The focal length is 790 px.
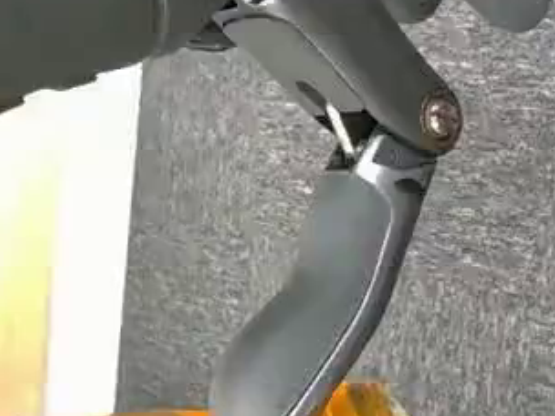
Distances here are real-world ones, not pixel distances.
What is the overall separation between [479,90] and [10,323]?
95.0 cm

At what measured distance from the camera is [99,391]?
1.530m

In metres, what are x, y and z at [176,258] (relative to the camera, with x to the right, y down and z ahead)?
(-0.159, 0.082, 1.335)

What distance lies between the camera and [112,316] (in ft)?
4.969

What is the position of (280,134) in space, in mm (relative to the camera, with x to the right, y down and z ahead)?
(8, -104, 1119)

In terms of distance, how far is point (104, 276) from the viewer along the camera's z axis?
58.99 inches

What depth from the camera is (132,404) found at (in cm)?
144.6

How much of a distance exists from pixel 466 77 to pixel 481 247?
0.624ft

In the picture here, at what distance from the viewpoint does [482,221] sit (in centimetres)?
83.2

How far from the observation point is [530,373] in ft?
2.558

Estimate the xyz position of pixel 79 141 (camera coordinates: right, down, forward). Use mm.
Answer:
(-333, -116, 1435)

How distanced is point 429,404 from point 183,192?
1.941ft

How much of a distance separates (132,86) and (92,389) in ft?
1.841

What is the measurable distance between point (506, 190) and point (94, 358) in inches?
37.61

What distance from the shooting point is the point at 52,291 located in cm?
145.5

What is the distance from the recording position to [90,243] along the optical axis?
1.477 m

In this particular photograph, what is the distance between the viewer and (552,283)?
29.98 inches

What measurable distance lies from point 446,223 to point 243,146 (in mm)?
409
